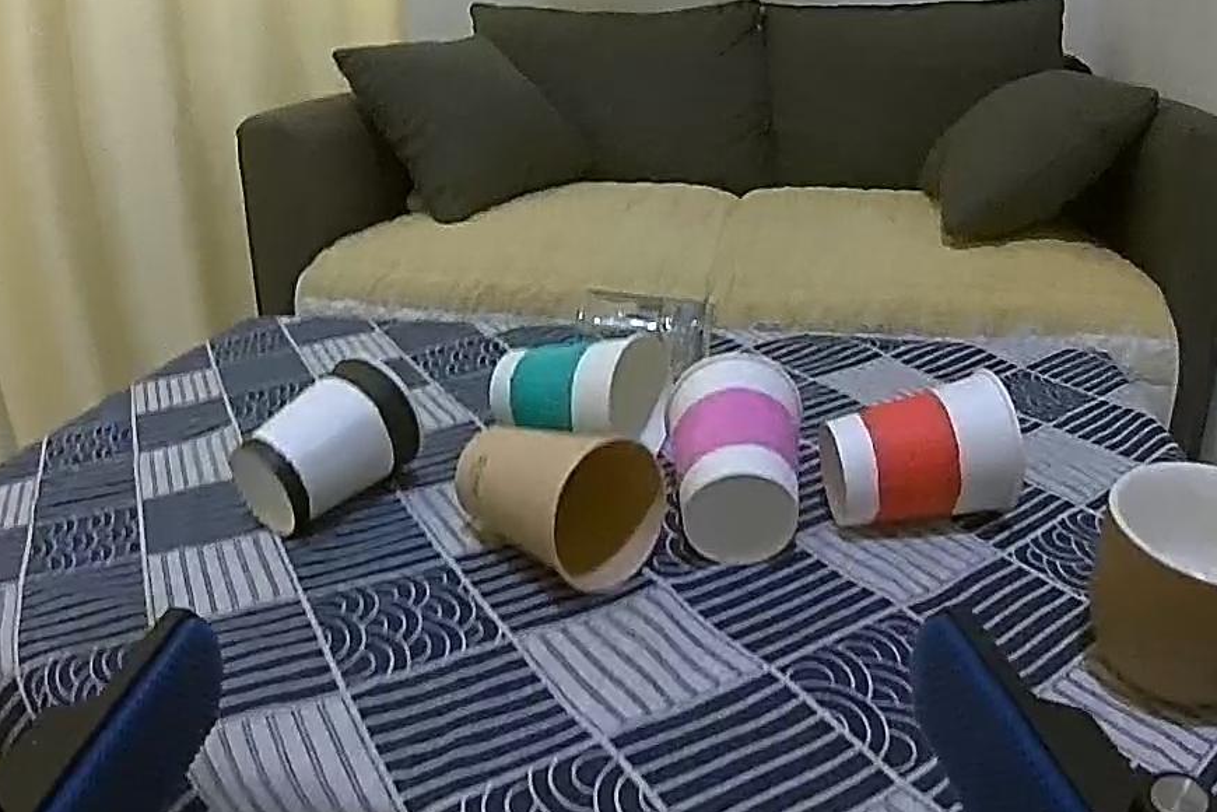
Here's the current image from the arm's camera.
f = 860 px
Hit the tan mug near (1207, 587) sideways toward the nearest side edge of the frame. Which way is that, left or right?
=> right
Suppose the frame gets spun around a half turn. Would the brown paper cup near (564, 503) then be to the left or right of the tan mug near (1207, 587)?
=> right
